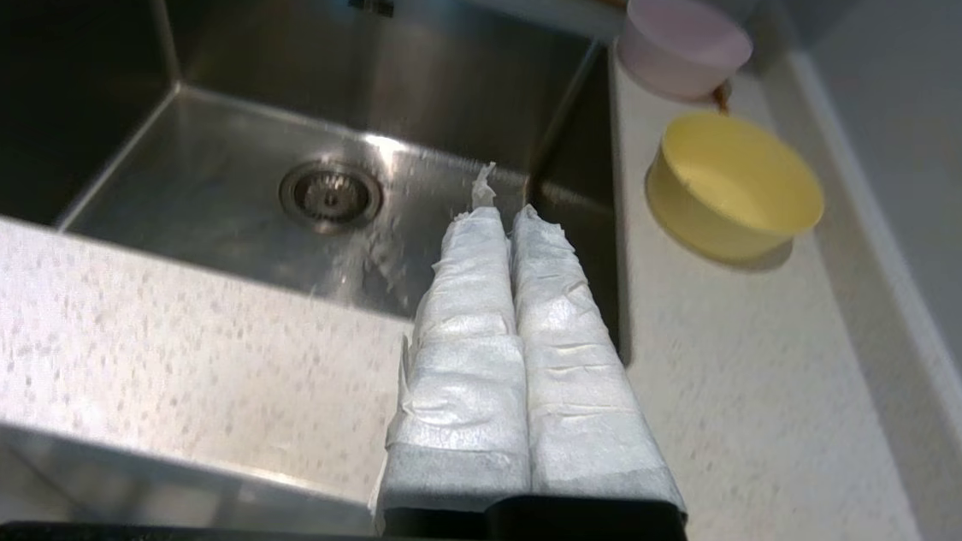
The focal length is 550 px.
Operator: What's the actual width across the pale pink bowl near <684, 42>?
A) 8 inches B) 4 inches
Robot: B) 4 inches
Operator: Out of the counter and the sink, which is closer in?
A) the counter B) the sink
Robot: A) the counter
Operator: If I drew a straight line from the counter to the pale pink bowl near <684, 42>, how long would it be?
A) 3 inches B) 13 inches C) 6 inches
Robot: B) 13 inches
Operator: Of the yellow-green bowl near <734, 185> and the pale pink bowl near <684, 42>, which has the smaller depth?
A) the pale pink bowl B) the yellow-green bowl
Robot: B) the yellow-green bowl
